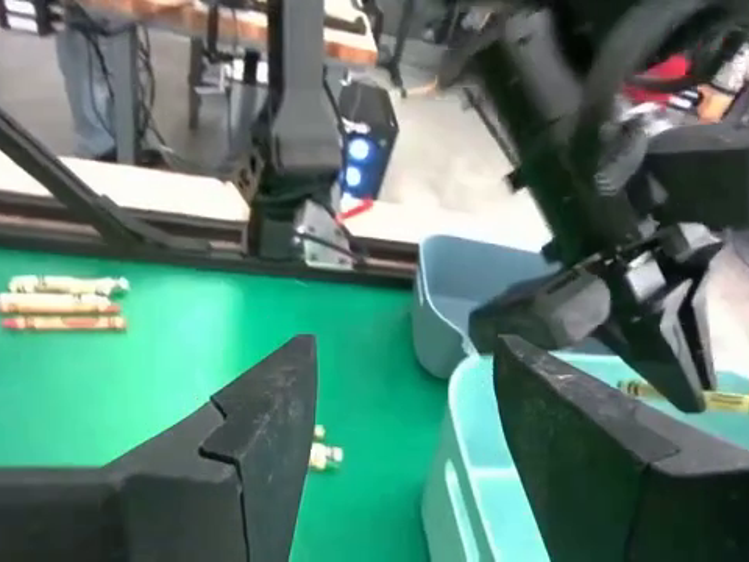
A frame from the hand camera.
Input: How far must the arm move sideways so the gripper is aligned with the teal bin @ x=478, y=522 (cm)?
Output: 4.2 cm to the right
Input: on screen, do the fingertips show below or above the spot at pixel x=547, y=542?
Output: above
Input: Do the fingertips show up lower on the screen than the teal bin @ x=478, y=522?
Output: no
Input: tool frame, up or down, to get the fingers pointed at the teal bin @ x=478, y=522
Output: down
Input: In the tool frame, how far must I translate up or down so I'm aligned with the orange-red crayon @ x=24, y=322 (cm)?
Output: 12.5 cm down
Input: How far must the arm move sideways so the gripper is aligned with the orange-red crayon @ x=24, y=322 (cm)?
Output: 29.5 cm to the left
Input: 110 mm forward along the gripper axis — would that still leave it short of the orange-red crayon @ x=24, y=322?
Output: yes
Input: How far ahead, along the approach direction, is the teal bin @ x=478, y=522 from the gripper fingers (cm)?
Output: 9.2 cm
